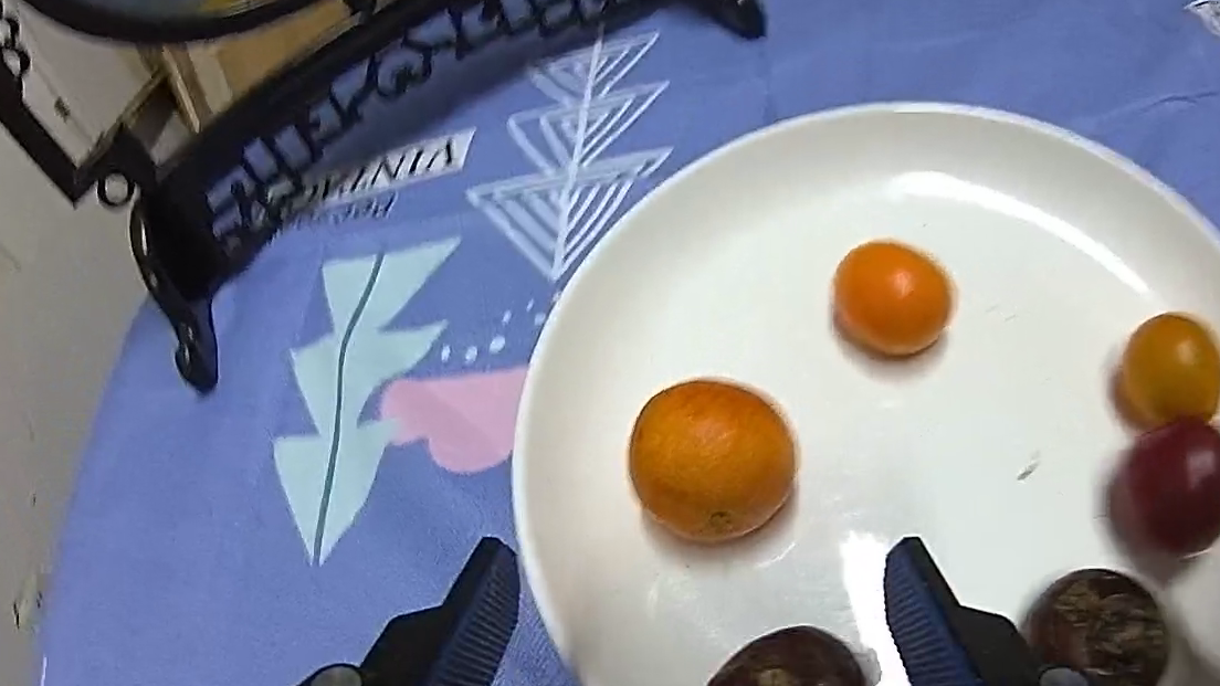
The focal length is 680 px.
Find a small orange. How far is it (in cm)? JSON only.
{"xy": [711, 449], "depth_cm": 17.1}
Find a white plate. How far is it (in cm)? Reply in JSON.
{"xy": [987, 444], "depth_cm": 19.9}
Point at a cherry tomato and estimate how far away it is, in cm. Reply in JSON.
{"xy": [1171, 369], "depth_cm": 16.4}
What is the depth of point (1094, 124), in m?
0.26
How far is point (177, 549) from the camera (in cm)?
25.3
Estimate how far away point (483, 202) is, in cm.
32.1
